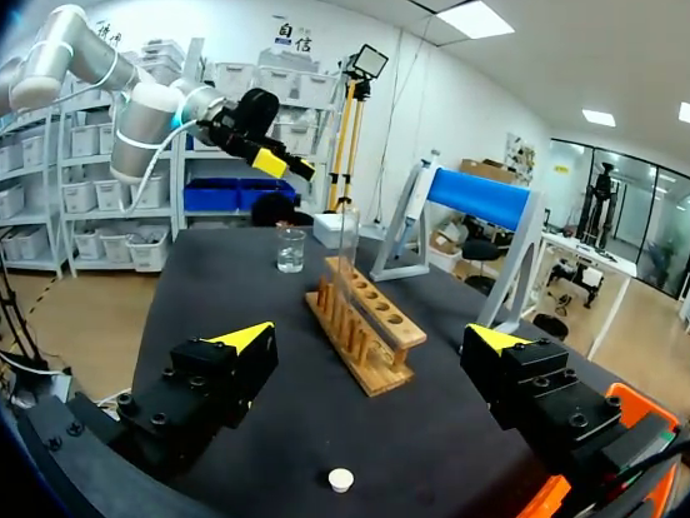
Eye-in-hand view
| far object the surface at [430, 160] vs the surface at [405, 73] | surface at [405, 73] |
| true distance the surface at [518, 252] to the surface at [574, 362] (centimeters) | 27 |
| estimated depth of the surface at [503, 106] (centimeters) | 316 |
